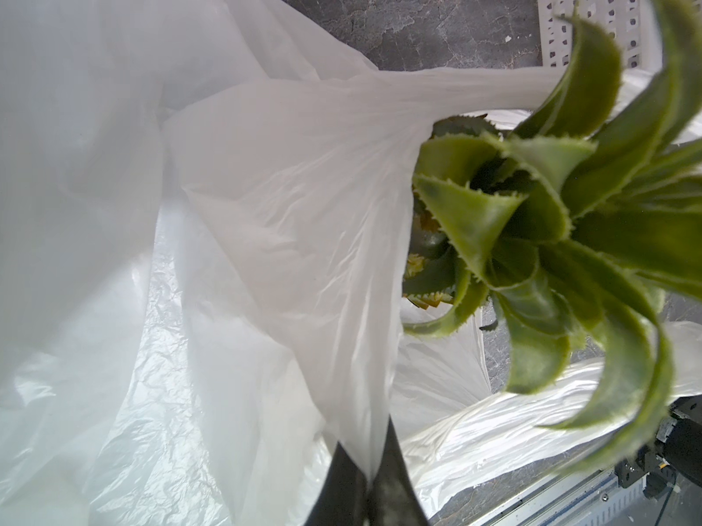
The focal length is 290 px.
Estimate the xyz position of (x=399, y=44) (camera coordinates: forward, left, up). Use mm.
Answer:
(218, -37, 158)

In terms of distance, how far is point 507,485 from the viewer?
0.33 meters

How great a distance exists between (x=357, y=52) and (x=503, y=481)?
42.4 cm

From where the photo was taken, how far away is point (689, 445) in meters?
0.36

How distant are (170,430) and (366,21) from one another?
1.005 ft

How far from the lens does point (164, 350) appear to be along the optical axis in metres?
0.20

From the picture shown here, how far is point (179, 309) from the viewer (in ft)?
0.67

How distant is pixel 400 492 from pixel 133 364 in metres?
0.20

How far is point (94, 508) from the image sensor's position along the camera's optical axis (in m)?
0.20

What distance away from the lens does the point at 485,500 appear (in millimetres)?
324

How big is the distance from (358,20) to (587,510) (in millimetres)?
587

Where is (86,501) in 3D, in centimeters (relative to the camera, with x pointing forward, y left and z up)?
(20.1, 16.6, -14.0)

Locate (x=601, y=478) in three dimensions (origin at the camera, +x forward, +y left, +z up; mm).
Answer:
(380, -333, -266)

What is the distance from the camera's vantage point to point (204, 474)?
22.6 cm

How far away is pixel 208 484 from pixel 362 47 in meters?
0.32

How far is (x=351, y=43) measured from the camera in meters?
0.21

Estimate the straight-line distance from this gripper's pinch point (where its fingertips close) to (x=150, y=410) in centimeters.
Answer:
18.5

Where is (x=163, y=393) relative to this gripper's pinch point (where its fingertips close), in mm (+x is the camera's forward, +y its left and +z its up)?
(113, 131, -35)

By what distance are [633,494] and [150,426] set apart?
0.61 meters

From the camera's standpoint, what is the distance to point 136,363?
7.95 inches
